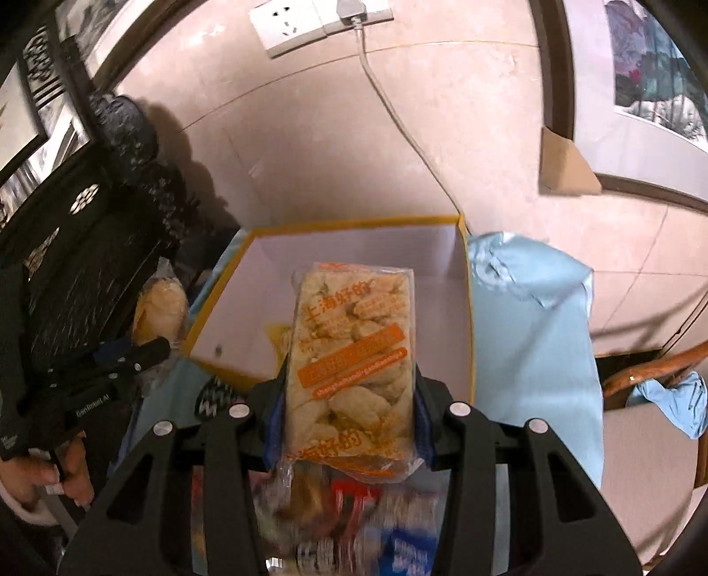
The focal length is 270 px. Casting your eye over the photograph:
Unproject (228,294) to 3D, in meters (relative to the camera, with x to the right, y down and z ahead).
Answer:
(-0.178, 0.006, 0.373)

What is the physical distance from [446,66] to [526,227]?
283 mm

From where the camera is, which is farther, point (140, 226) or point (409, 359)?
point (140, 226)

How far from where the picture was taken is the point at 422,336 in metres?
0.349

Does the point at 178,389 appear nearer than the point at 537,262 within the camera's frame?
No

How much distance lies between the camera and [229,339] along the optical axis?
37.2 centimetres

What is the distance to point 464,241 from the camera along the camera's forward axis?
278mm

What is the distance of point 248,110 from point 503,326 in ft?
1.589

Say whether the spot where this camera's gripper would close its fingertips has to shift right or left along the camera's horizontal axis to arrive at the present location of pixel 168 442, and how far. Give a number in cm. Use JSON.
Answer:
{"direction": "left", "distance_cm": 5.1}

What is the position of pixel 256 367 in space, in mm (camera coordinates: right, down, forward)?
(-145, 119, 391)

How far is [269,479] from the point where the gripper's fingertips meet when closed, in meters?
0.206

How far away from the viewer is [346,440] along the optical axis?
0.082 meters

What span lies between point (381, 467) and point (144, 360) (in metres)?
0.176

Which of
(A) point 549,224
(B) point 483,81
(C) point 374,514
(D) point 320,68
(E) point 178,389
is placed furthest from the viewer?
(E) point 178,389

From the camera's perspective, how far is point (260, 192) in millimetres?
457

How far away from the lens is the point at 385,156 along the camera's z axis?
1.173ft

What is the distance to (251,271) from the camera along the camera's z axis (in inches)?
16.51

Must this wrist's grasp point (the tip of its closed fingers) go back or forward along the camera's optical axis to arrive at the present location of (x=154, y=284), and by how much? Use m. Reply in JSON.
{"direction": "forward", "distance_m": 0.056}

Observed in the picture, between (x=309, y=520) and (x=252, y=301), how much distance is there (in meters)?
0.332

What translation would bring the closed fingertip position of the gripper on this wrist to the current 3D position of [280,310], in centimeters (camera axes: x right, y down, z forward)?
(-12.0, -0.3, 32.1)

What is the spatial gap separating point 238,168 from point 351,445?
0.476 metres

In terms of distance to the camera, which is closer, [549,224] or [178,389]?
[549,224]

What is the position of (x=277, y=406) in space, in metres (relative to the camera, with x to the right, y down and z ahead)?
(-0.024, 0.038, 0.082)

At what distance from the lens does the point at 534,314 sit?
0.315 meters

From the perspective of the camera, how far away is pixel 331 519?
0.611 ft

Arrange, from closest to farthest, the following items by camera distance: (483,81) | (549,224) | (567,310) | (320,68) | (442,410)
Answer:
(442,410), (483,81), (320,68), (567,310), (549,224)

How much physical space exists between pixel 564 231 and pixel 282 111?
492 mm
